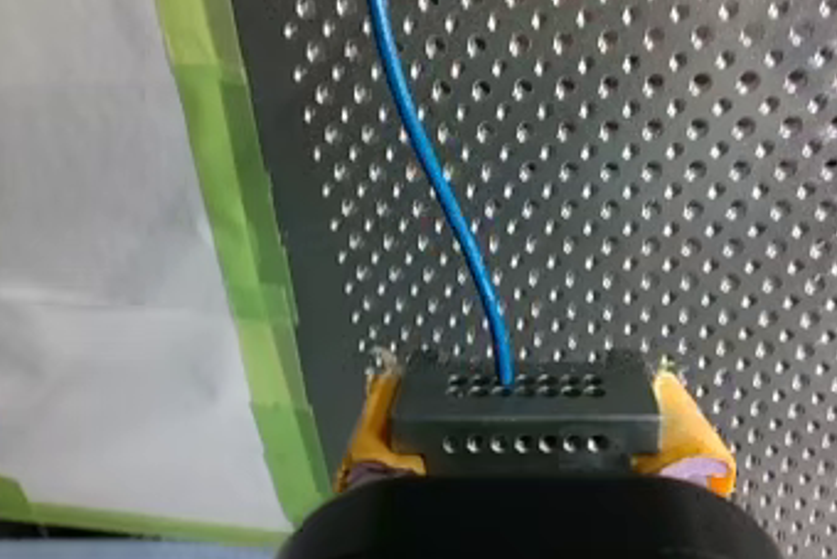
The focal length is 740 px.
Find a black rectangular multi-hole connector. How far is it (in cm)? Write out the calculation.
Location: (569, 422)
Endpoints: (392, 415), (658, 411)
Span in pixels = sqrt((658 - 392)**2 + (415 - 411)**2) = 266 px
True span ~ 4.1 cm
Depth = focal length * true span / span in pixels = 740 * 4.1 / 266 = 11.4 cm
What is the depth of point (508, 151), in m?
0.370
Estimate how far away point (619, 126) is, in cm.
35.0
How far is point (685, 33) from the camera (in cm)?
32.1
